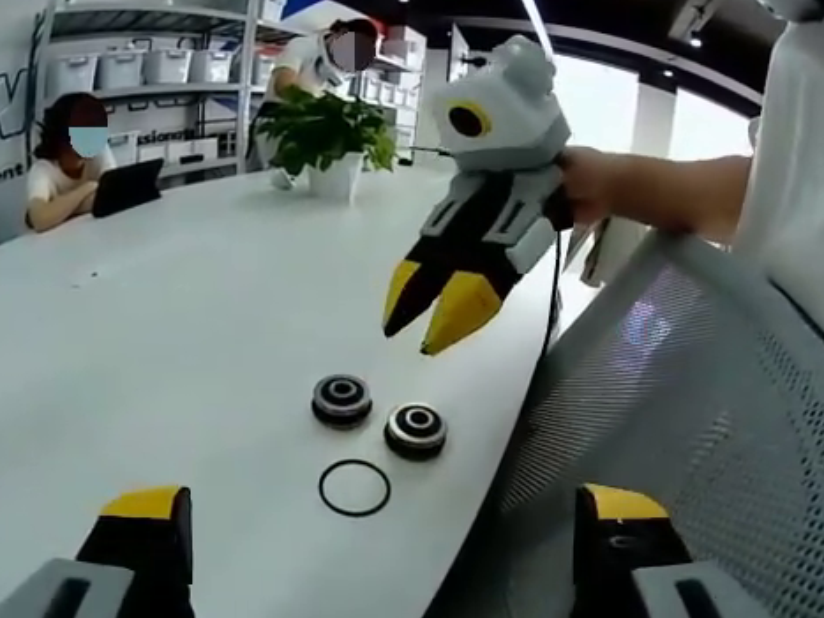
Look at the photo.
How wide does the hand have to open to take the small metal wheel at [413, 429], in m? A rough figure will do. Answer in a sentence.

Width-wise, the small metal wheel at [413, 429] comes in at 0.04 meters.

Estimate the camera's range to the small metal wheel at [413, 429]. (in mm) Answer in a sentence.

In camera coordinates, the small metal wheel at [413, 429] has a depth of 244 millimeters.

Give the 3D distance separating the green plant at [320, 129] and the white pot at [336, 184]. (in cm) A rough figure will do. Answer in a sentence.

Measured in 3D, the distance from the green plant at [320, 129] to the white pot at [336, 184] is 15 centimeters.

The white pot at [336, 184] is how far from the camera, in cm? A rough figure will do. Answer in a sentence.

The white pot at [336, 184] is at a depth of 91 centimeters.

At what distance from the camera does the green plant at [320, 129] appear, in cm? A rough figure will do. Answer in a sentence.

Seen from the camera, the green plant at [320, 129] lies at a depth of 81 centimeters.

